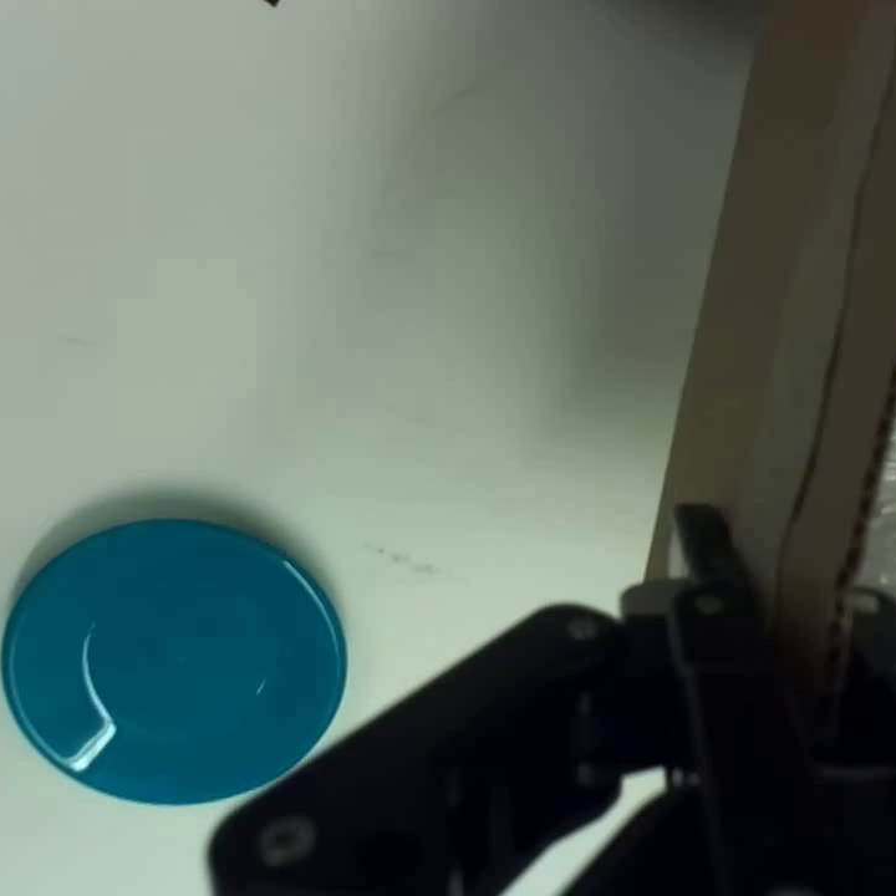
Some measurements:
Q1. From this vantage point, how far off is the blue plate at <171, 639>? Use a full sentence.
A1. Looking through the camera, the blue plate at <171, 639> is about 11.0 inches away.

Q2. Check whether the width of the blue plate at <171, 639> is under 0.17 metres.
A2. Yes

